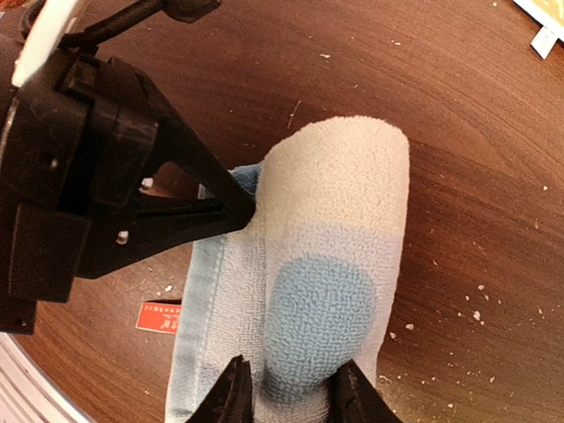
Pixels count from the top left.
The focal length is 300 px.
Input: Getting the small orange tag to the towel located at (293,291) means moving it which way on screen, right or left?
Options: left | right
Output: right
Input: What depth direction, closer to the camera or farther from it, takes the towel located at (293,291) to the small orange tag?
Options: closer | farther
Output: farther
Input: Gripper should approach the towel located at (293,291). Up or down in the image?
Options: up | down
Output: up
